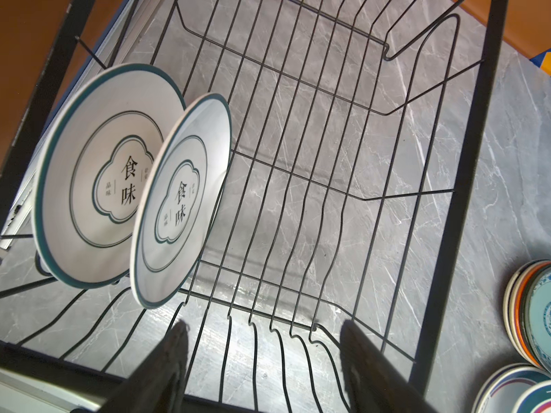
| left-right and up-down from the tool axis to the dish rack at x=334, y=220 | 4.0 in right; 3.2 in down |
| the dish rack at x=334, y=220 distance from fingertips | 10.1 in |
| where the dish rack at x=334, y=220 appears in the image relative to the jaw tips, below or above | above |
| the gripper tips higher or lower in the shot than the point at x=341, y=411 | higher |
